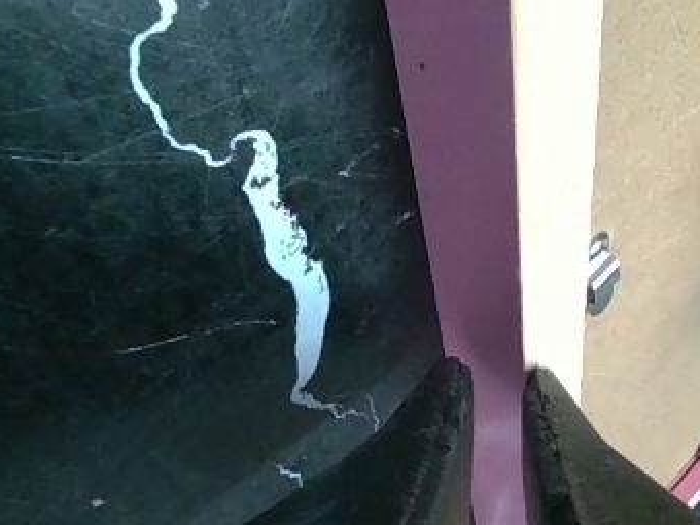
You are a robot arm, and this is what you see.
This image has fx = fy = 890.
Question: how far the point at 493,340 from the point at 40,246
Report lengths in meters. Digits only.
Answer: 0.070

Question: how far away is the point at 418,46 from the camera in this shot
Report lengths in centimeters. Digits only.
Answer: 10.3

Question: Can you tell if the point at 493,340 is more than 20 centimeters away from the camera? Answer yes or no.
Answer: No.

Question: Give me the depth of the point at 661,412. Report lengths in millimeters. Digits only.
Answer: 263

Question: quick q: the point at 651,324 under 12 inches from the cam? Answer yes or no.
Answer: Yes.

